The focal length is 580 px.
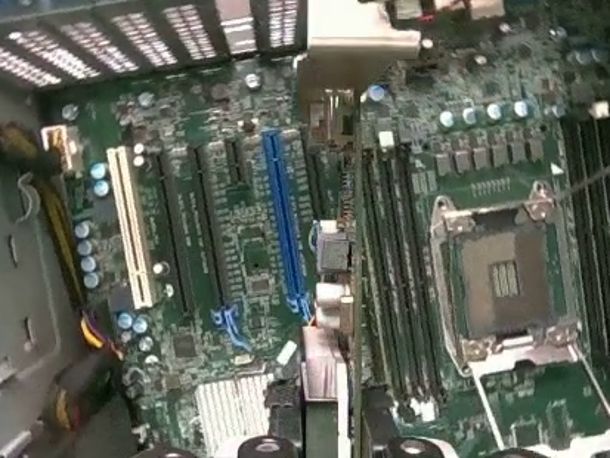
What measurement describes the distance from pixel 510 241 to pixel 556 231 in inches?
1.07

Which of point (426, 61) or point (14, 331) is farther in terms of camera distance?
point (426, 61)

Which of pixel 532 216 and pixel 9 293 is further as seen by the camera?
pixel 532 216

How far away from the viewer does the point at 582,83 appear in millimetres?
323

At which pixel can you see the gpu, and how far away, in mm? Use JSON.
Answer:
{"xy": [324, 448], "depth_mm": 132}

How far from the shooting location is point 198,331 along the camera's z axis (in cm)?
31.9

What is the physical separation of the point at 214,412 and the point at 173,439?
0.028 meters

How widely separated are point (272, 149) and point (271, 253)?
0.056 meters

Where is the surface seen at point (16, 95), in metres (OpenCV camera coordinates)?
(-0.145, -0.067, 0.289)

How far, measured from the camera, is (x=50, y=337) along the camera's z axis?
28.4cm

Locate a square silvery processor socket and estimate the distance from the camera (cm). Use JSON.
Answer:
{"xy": [504, 278], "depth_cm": 32.5}

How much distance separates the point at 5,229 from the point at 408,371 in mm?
218

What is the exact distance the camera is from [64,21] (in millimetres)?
215

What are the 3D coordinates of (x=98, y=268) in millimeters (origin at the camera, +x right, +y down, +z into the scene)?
(-113, 21, 314)

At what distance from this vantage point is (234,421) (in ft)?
1.048

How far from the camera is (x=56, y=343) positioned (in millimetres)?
288

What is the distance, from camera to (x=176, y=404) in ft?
1.052

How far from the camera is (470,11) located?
0.292 meters
